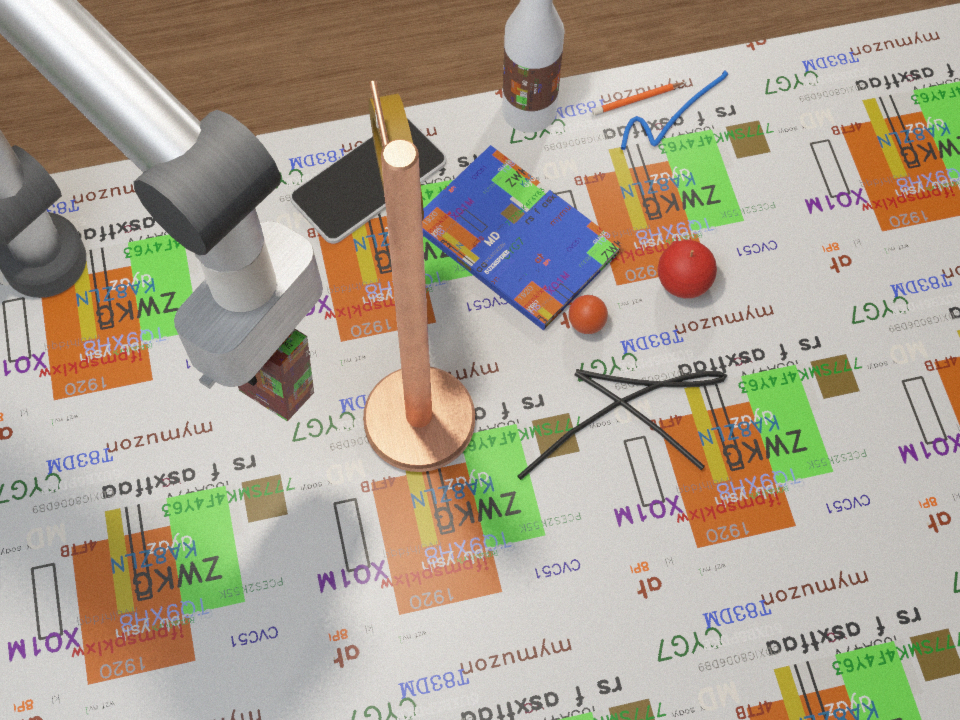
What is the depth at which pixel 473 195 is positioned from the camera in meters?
1.54

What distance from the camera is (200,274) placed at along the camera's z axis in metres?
1.52

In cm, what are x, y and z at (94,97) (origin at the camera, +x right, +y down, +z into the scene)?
(-24.5, -16.7, 93.6)

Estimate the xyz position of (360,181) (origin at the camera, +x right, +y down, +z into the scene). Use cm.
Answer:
(-12.7, -18.9, 155.7)

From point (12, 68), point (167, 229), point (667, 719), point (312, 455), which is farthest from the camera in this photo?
point (12, 68)

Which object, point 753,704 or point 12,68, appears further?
point 12,68

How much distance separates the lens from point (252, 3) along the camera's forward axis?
2.42 metres

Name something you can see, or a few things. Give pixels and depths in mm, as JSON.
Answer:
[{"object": "book", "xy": [517, 237], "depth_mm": 1523}]

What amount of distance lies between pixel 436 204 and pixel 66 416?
1.418 feet

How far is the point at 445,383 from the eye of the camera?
4.764 ft

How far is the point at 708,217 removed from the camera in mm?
1551

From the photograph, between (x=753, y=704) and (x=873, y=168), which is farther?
(x=873, y=168)

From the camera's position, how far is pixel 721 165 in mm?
1579

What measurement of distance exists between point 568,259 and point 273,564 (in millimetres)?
430

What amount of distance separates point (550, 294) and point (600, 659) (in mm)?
373

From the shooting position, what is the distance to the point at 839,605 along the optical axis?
1375 mm

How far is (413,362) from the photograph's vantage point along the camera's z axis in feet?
4.25

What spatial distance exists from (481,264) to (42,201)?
435mm
